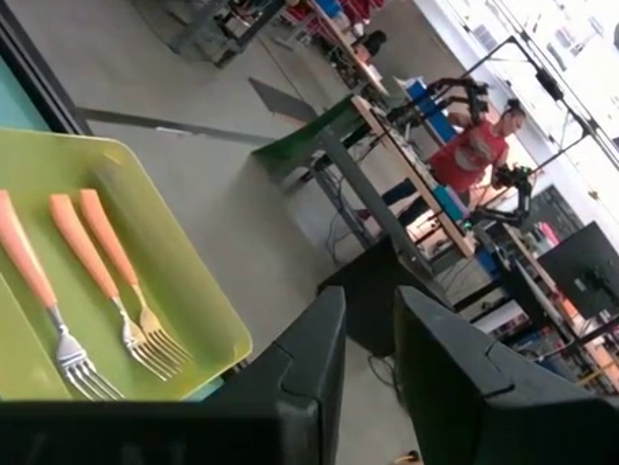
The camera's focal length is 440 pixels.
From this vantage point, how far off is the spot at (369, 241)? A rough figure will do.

3.2 meters.

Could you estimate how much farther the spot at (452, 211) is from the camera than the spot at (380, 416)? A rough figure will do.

0.4 meters.

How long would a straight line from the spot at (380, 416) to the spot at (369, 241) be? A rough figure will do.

1.2 meters.

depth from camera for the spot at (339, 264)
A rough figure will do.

3.1 meters.

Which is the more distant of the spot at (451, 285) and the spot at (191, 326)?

The spot at (451, 285).

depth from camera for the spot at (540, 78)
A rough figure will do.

3.3 meters.

